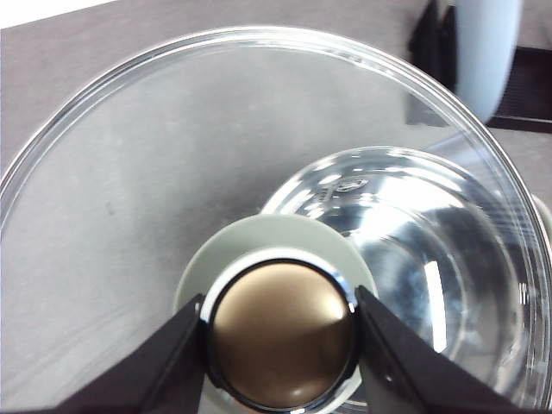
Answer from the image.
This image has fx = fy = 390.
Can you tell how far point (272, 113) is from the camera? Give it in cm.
49.8 cm

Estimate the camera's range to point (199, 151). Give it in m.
0.479 m

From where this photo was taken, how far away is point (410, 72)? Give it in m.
0.171 m

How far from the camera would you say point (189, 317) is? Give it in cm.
10.6 cm

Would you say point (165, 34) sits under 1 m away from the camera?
Yes

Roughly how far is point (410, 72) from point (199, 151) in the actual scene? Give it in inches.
13.7 in

